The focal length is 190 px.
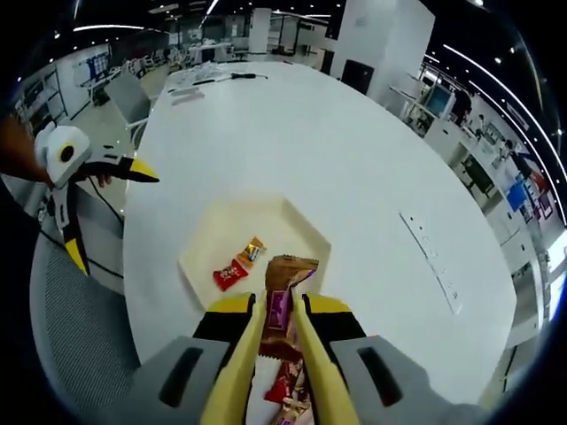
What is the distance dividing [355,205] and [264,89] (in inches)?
27.46

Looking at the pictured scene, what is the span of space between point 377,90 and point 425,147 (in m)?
2.104

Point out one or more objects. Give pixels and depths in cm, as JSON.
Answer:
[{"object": "cream tray", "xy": [199, 252], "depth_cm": 26.2}]

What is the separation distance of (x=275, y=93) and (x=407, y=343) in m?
0.942

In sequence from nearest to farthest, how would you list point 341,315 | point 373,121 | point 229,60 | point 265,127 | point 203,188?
point 341,315
point 203,188
point 265,127
point 373,121
point 229,60

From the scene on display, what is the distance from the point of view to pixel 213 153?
0.415 m

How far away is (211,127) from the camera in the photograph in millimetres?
485

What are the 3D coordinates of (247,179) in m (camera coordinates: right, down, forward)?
(-0.069, -0.070, 0.377)

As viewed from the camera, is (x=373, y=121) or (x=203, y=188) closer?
(x=203, y=188)

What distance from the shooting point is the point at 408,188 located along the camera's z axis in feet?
1.457

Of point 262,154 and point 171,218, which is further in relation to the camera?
point 262,154

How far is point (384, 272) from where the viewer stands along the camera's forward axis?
29.1cm

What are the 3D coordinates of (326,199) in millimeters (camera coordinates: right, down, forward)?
(91, -28, 372)

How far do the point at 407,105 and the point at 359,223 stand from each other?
338.2cm

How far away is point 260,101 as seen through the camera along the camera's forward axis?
63.0 centimetres

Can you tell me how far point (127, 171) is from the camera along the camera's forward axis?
0.186m

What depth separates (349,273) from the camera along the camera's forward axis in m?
0.286

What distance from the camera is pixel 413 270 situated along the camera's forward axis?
0.297 m
